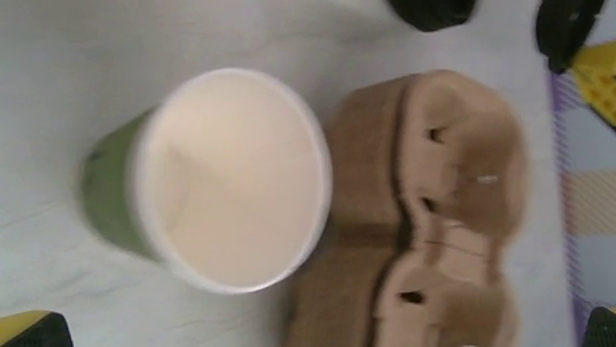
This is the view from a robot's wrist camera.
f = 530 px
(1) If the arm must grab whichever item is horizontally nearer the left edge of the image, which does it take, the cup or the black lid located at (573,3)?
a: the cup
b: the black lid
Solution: a
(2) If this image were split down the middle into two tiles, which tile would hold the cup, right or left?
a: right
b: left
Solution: b
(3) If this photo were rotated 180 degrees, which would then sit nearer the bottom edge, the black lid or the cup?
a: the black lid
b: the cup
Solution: a
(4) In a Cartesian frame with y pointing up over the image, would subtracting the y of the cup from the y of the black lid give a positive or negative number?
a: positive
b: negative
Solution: a
